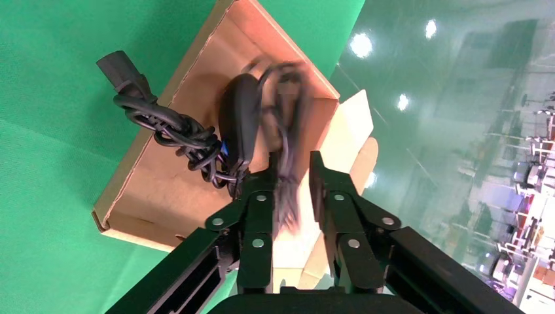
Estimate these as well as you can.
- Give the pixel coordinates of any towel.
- not visible
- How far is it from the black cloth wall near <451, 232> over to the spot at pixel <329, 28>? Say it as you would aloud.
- no black cloth wall visible
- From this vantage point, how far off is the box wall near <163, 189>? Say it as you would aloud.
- two hundred eighty-six millimetres
